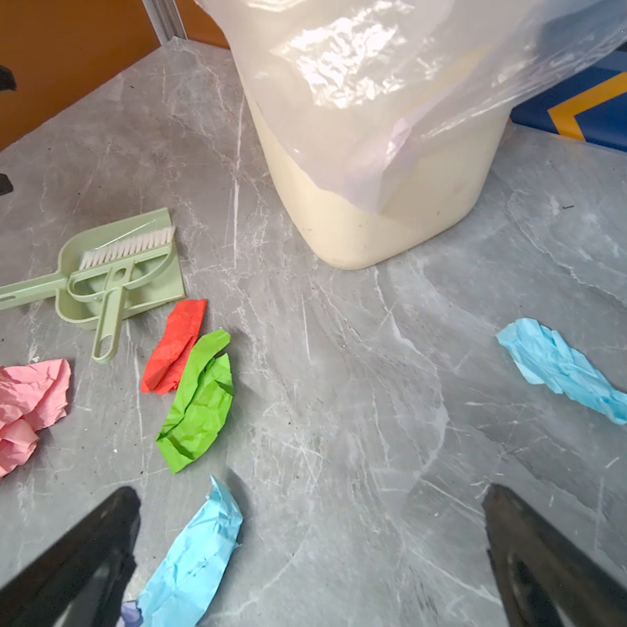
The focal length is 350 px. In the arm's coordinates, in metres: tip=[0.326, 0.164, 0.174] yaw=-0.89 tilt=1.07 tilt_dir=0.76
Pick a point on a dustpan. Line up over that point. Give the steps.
Dustpan: pixel (136, 286)
Going straight down, the gripper lands at: (343, 535)
Offset right in the image ≈ -0.188 m
Offset up in the image ≈ 0.195 m
Image right, in the arm's axes = (cos(yaw), sin(yaw)) = (cos(-0.89), sin(-0.89)) = (0.629, -0.777)
Image up, in the arm's axes = (-sin(yaw), cos(yaw)) = (0.777, 0.629)
Move = offset right × image right + offset up × image up = -0.188 × (0.629, -0.777) + 0.195 × (0.777, 0.629) = (0.033, 0.269) m
Goal = tip + move = (0.326, 0.164) + (0.033, 0.269) = (0.359, 0.433) m
Length of the move = √(0.033² + 0.269²) = 0.271 m
Already lined up (within 0.02 m)? 0.271 ≥ 0.02, so no
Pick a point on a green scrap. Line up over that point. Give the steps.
Green scrap: pixel (195, 421)
Going straight down, the gripper lands at: (343, 535)
Offset right in the image ≈ -0.108 m
Offset up in the image ≈ 0.070 m
Image right, in the arm's axes = (cos(yaw), sin(yaw)) = (cos(-0.89), sin(-0.89)) = (0.629, -0.777)
Image up, in the arm's axes = (-sin(yaw), cos(yaw)) = (0.777, 0.629)
Move = offset right × image right + offset up × image up = -0.108 × (0.629, -0.777) + 0.070 × (0.777, 0.629) = (-0.014, 0.128) m
Goal = tip + move = (0.326, 0.164) + (-0.014, 0.128) = (0.312, 0.292) m
Length of the move = √((-0.014)² + 0.128²) = 0.129 m
Already lined up (within 0.02 m)? 0.129 ≥ 0.02, so no
